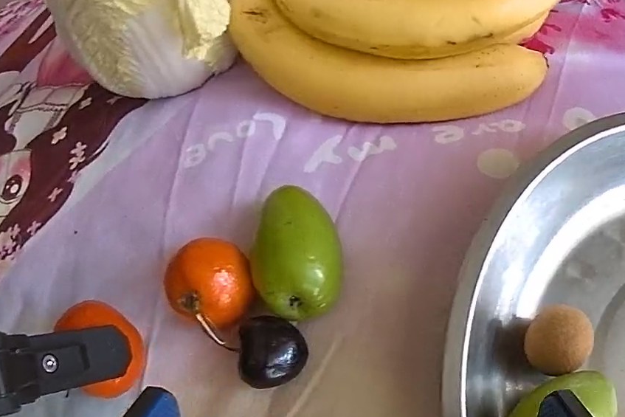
**To get the green fruit seen at (297, 254) over to the brown round fruit seen at (558, 340), would it have to go right or left in the image?
A. right
B. left**
A. right

**Is the dark cherry seen at (273, 351) to the left or right of the brown round fruit seen at (558, 340) in the image?
A. left
B. right**
A. left

**From what you can see on screen, is the brown round fruit seen at (558, 340) up or down from the green fruit seen at (297, 254)?
A. up
B. down**
B. down

**To get to the green fruit seen at (297, 254), does the dark cherry seen at (273, 351) need to travel up or down in the frame?
A. down
B. up**
B. up

**Quick one: the dark cherry seen at (273, 351) narrower than 1 centimeter?
A. No
B. Yes**
A. No

